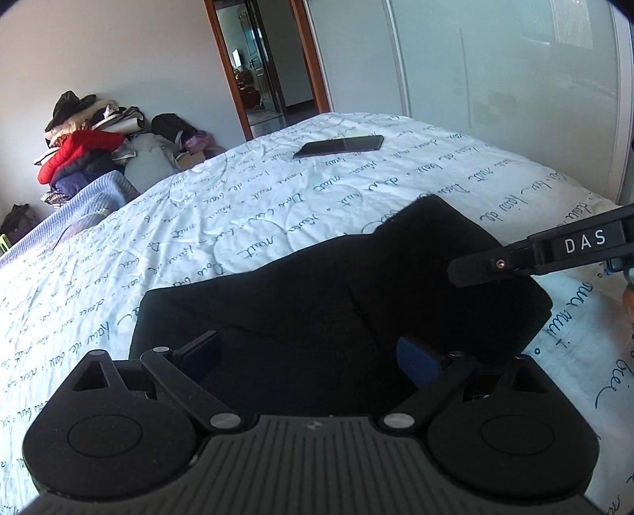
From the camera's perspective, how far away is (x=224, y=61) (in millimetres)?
1934

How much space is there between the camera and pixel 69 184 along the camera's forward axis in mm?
1333

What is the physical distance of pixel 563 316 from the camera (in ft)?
0.50

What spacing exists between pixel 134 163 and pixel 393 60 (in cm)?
171.7

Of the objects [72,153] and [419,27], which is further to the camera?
[72,153]

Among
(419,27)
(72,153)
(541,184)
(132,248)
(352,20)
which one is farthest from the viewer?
(72,153)

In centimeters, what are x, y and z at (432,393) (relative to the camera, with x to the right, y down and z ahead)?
(3.2, 3.5, 7.1)

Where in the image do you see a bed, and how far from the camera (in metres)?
(276, 205), 0.364 metres

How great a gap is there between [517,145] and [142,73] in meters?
2.52

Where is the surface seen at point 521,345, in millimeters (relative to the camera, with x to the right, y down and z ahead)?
(122, 48, 138)

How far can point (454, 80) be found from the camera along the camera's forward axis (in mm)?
627

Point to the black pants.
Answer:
[336,300]

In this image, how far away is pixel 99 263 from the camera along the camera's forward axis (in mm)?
385

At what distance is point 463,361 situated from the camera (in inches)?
3.46

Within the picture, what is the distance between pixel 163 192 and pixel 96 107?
1.91 meters

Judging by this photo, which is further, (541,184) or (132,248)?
(132,248)

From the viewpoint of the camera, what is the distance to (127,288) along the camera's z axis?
1.004 feet

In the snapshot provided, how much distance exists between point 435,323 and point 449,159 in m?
0.29

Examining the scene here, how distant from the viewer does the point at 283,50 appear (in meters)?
3.09
